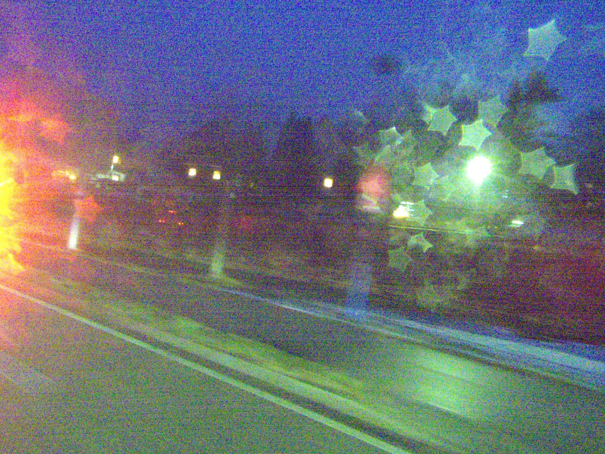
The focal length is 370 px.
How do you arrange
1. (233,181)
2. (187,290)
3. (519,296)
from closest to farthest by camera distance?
1. (187,290)
2. (233,181)
3. (519,296)

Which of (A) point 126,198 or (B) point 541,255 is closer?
(B) point 541,255

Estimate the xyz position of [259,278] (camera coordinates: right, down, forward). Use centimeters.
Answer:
(-177, 204, 1532)

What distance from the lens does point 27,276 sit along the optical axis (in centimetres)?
682

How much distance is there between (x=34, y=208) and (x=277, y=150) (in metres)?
17.7

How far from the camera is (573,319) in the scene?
1379 centimetres

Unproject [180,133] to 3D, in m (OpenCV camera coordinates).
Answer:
(-3.37, -2.46, 10.19)

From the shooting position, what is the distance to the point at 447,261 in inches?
599

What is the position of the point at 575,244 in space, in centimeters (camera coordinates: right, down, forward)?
(1000, 63, 1412)

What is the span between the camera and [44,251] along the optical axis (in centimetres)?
1097

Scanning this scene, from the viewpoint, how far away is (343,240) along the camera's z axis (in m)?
16.4

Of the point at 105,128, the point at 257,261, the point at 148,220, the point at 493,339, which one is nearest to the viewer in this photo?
the point at 493,339

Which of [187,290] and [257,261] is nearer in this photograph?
[187,290]

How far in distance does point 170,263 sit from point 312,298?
7100mm

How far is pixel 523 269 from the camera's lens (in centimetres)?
1449

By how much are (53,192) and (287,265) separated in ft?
60.4

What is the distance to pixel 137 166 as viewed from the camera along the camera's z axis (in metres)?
56.8

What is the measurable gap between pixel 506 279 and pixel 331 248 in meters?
6.87

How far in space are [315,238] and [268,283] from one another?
4005 millimetres

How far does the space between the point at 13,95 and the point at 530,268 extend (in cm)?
1819

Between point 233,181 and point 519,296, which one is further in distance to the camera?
point 519,296

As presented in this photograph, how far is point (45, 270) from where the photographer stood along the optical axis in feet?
23.5

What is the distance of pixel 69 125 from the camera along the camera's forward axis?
12.0 metres
